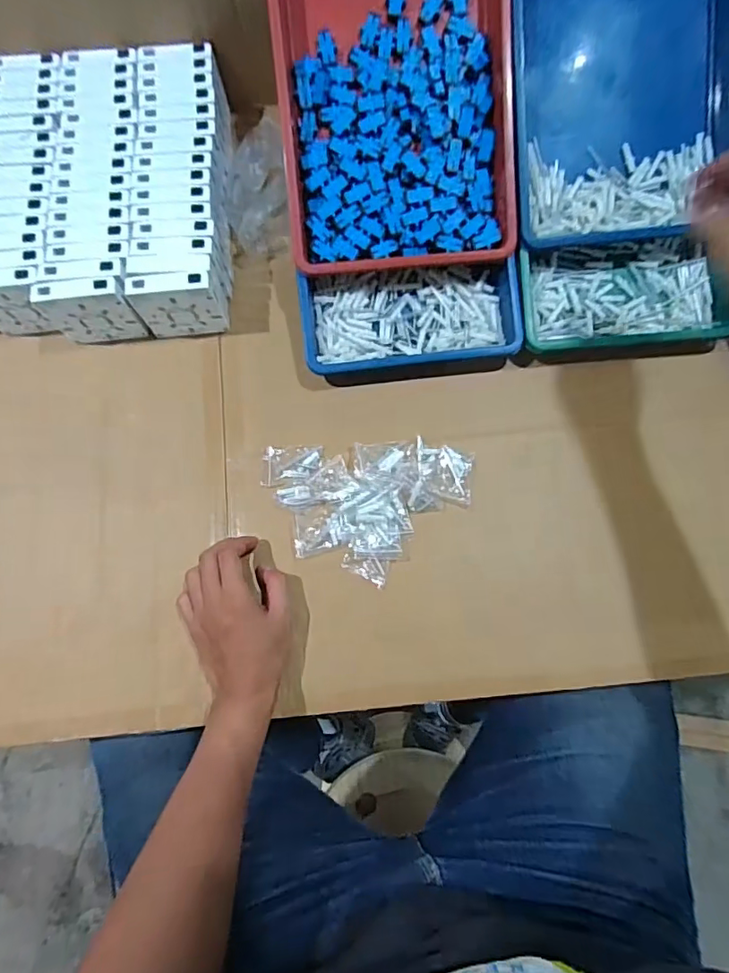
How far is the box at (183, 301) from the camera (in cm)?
55.5
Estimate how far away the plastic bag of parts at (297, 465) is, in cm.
55.3
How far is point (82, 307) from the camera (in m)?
0.552
